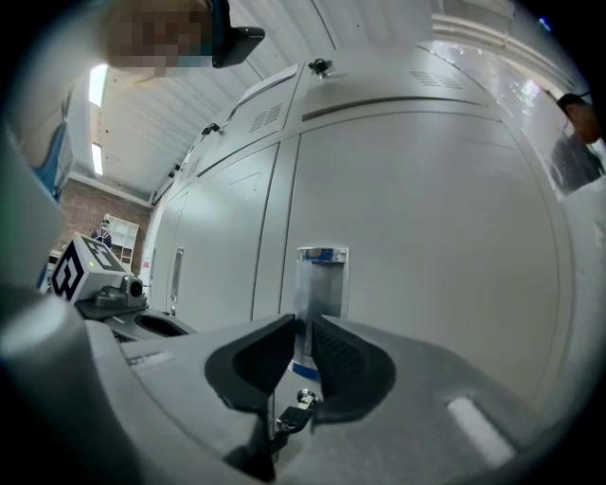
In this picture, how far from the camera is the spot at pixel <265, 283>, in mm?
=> 126 mm
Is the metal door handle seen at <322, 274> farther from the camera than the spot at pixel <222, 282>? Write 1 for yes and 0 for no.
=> 0
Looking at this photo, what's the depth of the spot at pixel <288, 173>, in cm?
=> 14.6 cm
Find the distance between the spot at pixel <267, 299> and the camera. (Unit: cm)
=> 12.1 cm
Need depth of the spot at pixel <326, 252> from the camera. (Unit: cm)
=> 11.6 cm
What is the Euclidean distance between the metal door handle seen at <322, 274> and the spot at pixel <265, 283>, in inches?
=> 2.1 in
